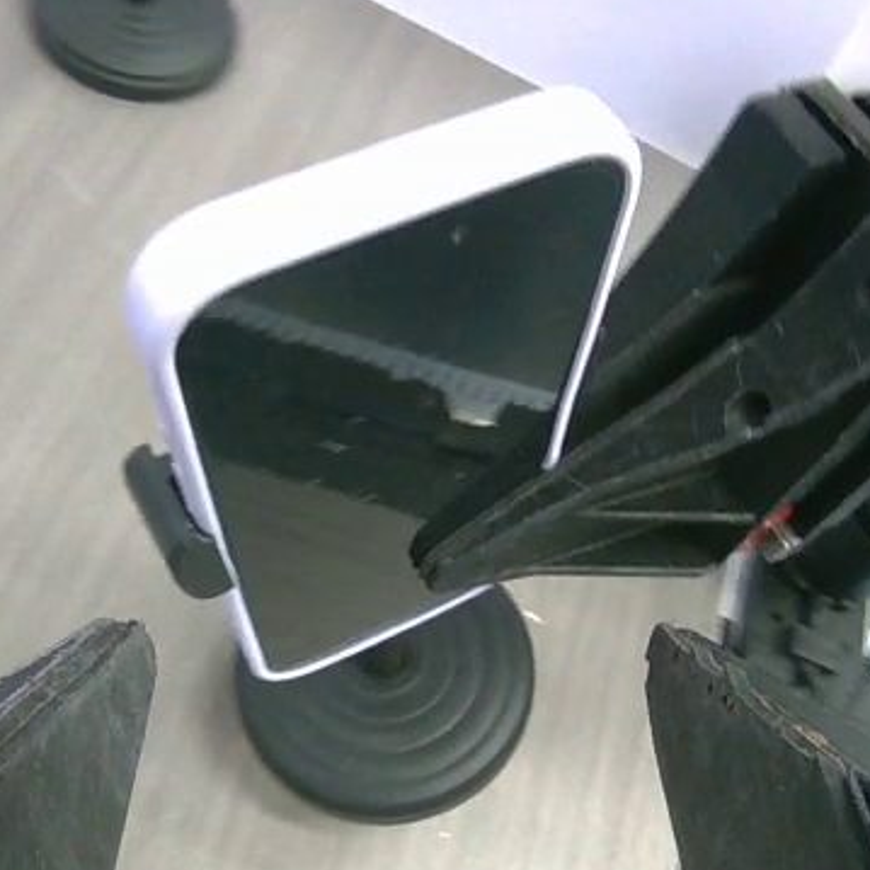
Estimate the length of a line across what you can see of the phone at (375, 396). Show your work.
Physical size ≈ 7.4 cm
Edges: (176, 465), (597, 320)
Size in the image = √((597 − 176)² + (465 − 320)²) = 445 px
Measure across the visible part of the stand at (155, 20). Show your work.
Physical size ≈ 10.6 cm
Edges: (35, 20), (233, 20)
Size in the image = 233 − 35 = 198 px
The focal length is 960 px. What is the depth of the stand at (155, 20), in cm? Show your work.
Distance = focal length × physical size / size in the image = 960 × 10.6 / 198 = 51.4 cm
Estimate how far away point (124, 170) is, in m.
0.486
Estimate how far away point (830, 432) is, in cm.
20.2
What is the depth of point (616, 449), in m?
0.204
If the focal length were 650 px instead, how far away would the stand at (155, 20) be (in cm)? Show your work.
Distance = focal length × physical size / size in the image = 650 × 10.6 / 198 = 34.8 cm
